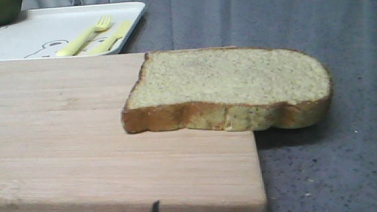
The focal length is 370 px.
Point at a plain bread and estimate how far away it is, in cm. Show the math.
Position in the image: (227, 88)
Opposite edges: (131, 90), (331, 87)
Size in pixels = √((331 − 131)² + (90 − 87)²) = 200 px
True size ≈ 13.6 cm
Distance from the camera = focal length × true size / size in pixels = 370 × 13.6 / 200 = 25.2 cm
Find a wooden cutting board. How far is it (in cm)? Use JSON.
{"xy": [52, 147], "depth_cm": 25.0}
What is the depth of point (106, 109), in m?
0.292
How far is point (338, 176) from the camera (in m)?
0.217
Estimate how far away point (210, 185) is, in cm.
19.8
